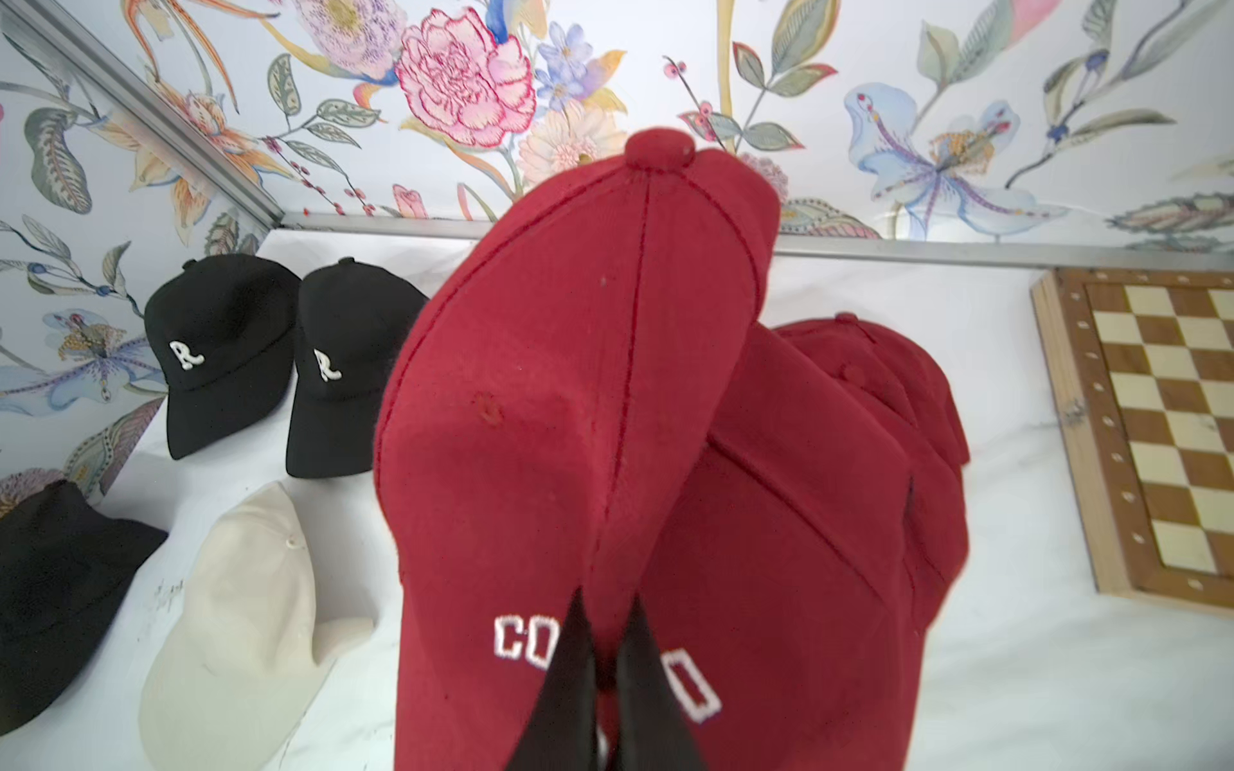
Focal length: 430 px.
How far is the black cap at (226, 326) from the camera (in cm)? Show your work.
Physical size ≈ 19.1 cm
Edges: (213, 255), (245, 426)
Apparent size = sqrt((245 - 213)^2 + (426 - 255)^2) = 174 px
Distance = focal length * physical size / apparent size = 430 * 19.1 / 174 = 47.2 cm
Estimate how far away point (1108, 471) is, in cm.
30.2
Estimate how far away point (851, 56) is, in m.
0.342
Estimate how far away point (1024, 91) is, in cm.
33.5
